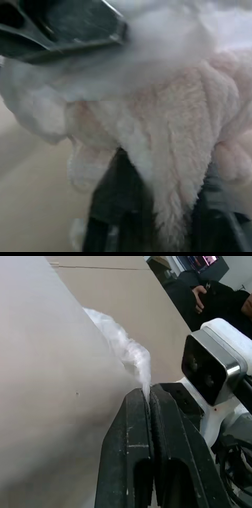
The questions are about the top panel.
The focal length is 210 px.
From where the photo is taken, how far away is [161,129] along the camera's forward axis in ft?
0.20

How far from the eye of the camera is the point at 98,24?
0.06m

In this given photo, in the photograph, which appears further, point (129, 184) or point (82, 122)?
point (82, 122)

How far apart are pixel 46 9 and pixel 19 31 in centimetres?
1.1

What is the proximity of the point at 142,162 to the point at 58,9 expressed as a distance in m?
0.06

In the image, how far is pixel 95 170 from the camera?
0.318 ft

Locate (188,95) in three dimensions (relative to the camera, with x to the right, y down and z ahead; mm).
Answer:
(18, -9, 60)

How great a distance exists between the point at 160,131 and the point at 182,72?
0.065 feet

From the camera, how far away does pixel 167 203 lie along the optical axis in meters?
0.06

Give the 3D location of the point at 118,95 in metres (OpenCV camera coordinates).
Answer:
(-0.002, -0.010, 0.066)

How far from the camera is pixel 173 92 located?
6.1 cm

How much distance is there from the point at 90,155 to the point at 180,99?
0.05 meters

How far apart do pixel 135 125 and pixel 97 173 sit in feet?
0.14

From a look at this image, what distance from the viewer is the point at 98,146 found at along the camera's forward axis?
0.09 meters

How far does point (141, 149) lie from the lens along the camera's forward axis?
0.06m

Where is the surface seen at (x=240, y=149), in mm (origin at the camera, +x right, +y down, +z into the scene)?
(54, 11, 95)

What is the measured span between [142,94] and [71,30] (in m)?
0.03

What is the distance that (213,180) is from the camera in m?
0.06

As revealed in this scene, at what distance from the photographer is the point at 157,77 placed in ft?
0.21
